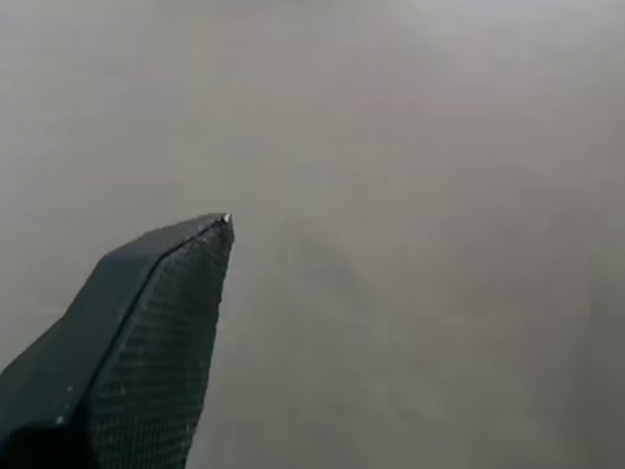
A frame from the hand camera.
Measured from the camera, point (441, 405) is 9.8 cm away.
Point (295, 283) appears at a camera distance of 11.6 cm.
By my estimate, point (46, 359) is 6.5 cm from the camera.
Point (441, 405) and point (292, 218) are 4.8 cm apart.
From the lens, point (292, 218) is about 12.7 cm away.
